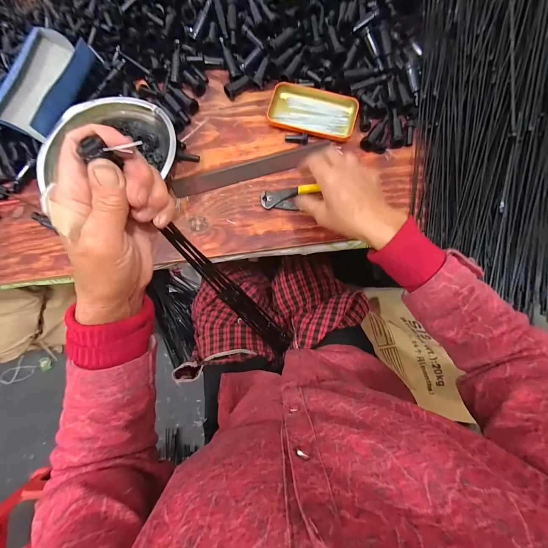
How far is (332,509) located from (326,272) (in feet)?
1.709

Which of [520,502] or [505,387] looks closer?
[520,502]

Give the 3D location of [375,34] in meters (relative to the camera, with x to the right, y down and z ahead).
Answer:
(0.167, -0.395, 0.449)

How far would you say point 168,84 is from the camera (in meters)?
0.483

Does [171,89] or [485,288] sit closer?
[485,288]

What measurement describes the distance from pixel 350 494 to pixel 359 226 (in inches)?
9.36

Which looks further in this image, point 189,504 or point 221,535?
point 189,504

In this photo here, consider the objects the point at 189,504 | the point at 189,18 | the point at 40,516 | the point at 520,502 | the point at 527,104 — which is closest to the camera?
the point at 520,502

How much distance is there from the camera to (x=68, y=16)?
1.519 ft

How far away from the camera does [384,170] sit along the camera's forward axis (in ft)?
1.507

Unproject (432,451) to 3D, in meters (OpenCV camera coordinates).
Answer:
(0.109, 0.122, 0.188)

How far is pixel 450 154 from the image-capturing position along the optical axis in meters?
0.438

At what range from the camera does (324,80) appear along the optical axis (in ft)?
1.528

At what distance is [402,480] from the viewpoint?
7.12 inches

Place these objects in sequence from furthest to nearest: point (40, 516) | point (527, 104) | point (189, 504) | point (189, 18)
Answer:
point (189, 18)
point (527, 104)
point (40, 516)
point (189, 504)

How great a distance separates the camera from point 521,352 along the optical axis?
0.863 feet

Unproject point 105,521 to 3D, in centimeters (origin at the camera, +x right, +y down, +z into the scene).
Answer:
(-13.2, 19.3, 21.3)

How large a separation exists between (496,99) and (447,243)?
0.243 meters

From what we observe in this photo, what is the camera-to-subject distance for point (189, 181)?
43.8 cm

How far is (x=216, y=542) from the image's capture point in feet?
0.537

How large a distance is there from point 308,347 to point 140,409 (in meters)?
0.341

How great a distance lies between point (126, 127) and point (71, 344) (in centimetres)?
38.7

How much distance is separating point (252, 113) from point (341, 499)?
1.765 ft
